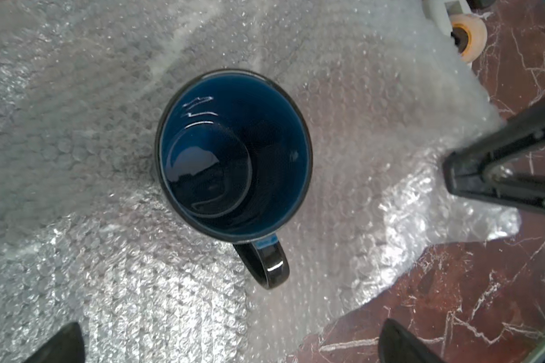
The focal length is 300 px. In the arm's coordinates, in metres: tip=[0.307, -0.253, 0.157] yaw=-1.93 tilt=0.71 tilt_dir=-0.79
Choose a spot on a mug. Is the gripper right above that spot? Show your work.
Mug: pixel (235, 157)
Spot straight below the gripper: (167, 266)
Gap right in the image ~ 0.050 m
Gap up in the image ~ 0.080 m
Image right, in the arm's axes = (cos(yaw), sin(yaw)) = (cos(-1.93), sin(-1.93)) = (-0.352, -0.936)
Image up, in the arm's axes = (-sin(yaw), cos(yaw)) = (0.936, -0.352)
Move = gap right * image right + gap up * image up = 0.050 * (-0.352, -0.936) + 0.080 * (0.936, -0.352) = (0.057, -0.075) m
New position = tip + move = (0.307, -0.253) + (0.057, -0.075) = (0.364, -0.328) m
Length of the move = sqrt(0.057**2 + (-0.075)**2) = 0.094 m
Lined up (within 0.02 m)? 0.094 >= 0.02, so no
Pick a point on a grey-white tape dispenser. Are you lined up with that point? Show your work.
Grey-white tape dispenser: pixel (451, 24)
Spot straight below the gripper: (167, 266)
Gap right in the image ~ 0.258 m
Gap up in the image ~ 0.207 m
Image right, in the arm's axes = (cos(yaw), sin(yaw)) = (cos(-1.93), sin(-1.93)) = (-0.352, -0.936)
Image up, in the arm's axes = (-sin(yaw), cos(yaw)) = (0.936, -0.352)
Move = gap right * image right + gap up * image up = 0.258 * (-0.352, -0.936) + 0.207 * (0.936, -0.352) = (0.103, -0.314) m
New position = tip + move = (0.307, -0.253) + (0.103, -0.314) = (0.410, -0.567) m
Length of the move = sqrt(0.103**2 + (-0.314)**2) = 0.330 m
Lined up (within 0.02 m)? 0.330 >= 0.02, so no
